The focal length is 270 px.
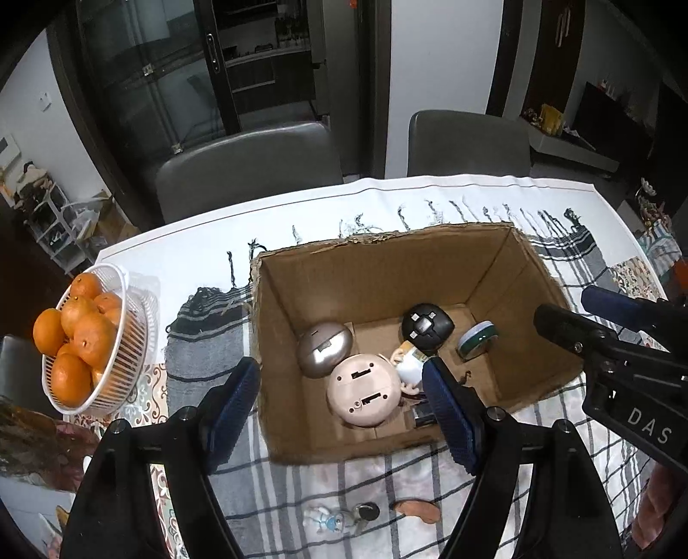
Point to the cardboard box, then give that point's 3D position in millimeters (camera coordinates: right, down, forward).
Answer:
(387,267), at (39, -22, 223)

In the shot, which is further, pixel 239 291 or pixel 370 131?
pixel 370 131

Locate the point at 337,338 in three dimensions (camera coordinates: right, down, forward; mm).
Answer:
(-3, 47, 267)

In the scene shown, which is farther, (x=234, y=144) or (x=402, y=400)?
(x=234, y=144)

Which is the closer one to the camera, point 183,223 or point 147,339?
point 147,339

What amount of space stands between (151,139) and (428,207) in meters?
1.411

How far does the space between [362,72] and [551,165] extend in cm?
217.6

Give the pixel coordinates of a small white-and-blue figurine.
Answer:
(327,520)

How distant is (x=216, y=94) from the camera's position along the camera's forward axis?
862 millimetres

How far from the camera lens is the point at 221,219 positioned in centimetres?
43.7

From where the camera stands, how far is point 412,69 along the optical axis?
85.1 cm

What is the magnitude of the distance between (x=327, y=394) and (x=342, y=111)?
1461mm

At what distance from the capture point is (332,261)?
0.205 metres

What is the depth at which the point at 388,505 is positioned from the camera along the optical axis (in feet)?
0.677

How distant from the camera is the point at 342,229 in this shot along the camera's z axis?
40.0cm

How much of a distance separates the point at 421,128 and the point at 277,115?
2596 millimetres

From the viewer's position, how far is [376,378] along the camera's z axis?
0.763ft

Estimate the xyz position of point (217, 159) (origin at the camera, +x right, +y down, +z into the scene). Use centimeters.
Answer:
(-22.9, -24.7, 40.9)

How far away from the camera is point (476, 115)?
1.498 feet
